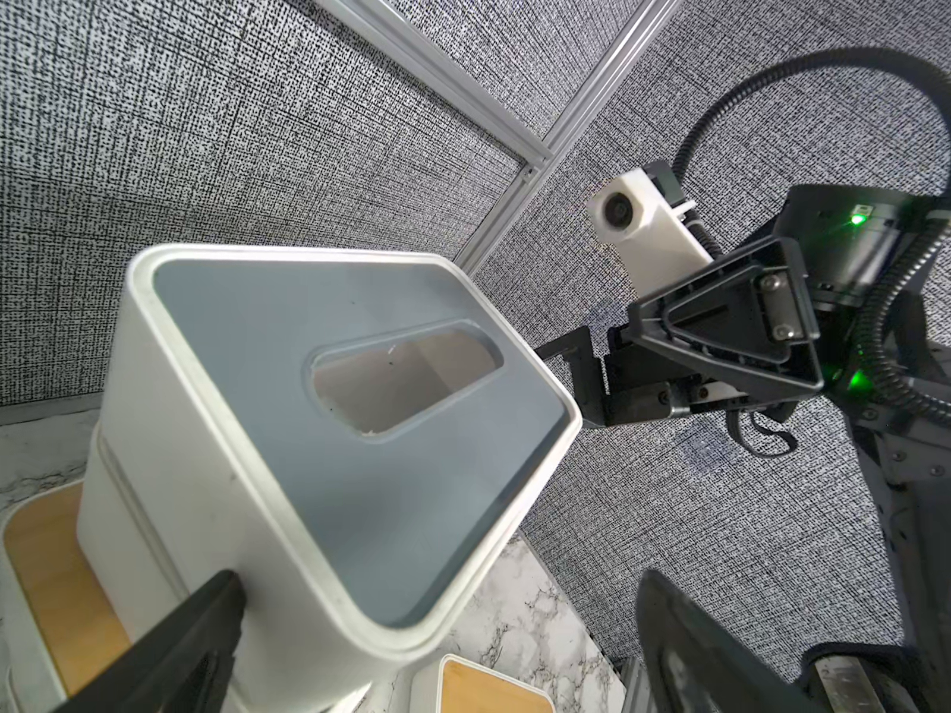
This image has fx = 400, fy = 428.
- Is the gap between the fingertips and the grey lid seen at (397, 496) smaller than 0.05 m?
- Yep.
